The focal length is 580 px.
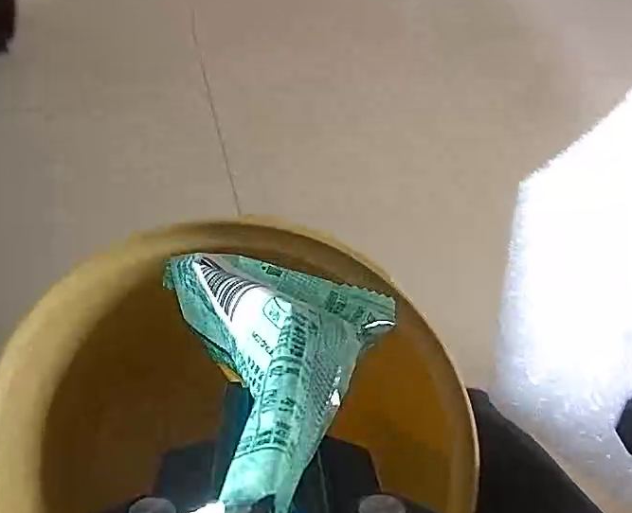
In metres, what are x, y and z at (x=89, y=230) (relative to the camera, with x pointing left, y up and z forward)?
(0.251, 0.029, 0.614)

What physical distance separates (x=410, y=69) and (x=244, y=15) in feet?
0.853

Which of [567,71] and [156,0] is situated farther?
[567,71]

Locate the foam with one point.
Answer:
(622, 305)

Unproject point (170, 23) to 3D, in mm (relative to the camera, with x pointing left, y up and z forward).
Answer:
(202, 333, 764)

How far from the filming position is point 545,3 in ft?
3.387

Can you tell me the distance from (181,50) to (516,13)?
0.636 metres

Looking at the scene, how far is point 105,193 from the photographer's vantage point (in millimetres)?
637

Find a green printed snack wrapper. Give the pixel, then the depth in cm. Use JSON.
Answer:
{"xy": [286, 358], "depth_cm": 9.4}

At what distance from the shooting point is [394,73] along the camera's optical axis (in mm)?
831

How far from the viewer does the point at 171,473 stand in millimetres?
85

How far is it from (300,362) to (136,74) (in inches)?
27.93

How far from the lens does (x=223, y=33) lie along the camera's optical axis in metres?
0.779

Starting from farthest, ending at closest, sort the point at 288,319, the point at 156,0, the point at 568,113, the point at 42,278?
the point at 568,113
the point at 156,0
the point at 42,278
the point at 288,319

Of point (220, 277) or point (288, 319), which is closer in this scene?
point (288, 319)

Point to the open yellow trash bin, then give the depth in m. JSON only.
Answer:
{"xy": [35, 381], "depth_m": 0.313}

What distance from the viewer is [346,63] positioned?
0.813 meters

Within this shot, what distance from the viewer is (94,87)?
2.264 ft

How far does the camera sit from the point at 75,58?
70.1cm

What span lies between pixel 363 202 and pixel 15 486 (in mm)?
536
